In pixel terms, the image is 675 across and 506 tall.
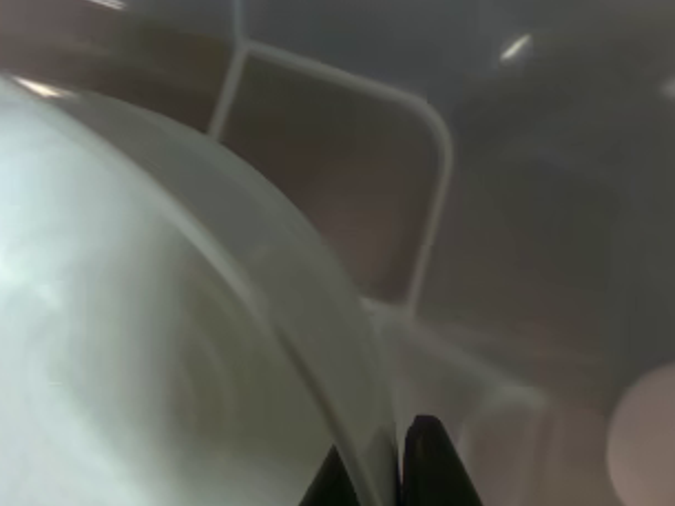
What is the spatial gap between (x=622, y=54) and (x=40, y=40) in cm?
19.3

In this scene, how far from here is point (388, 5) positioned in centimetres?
23.3

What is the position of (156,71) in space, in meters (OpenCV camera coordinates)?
(-0.054, -0.055, 0.218)

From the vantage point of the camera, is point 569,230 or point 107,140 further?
point 569,230

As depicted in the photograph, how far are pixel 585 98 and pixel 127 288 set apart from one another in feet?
0.609

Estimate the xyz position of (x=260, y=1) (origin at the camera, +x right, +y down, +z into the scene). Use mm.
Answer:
(-24, -80, 225)

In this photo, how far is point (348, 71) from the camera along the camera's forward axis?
0.754 feet

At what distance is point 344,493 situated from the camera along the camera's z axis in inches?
3.02

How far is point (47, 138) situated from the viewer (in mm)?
113

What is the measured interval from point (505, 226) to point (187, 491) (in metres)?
0.148

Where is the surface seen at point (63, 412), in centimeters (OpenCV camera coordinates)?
(-4.6, 2.7, 12.7)

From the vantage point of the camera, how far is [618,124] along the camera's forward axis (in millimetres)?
247

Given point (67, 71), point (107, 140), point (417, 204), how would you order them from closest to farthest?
point (107, 140) → point (67, 71) → point (417, 204)

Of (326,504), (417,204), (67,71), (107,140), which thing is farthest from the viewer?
(417,204)

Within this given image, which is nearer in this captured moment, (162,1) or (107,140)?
(107,140)

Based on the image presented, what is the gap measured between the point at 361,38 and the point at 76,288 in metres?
0.143

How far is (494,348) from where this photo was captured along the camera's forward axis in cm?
23.8

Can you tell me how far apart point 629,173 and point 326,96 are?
0.111m

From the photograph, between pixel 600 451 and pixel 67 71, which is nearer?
pixel 67 71

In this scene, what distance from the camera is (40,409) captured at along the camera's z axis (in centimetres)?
12.8

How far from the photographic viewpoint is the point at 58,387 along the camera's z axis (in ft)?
0.414

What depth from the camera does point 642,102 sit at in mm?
249
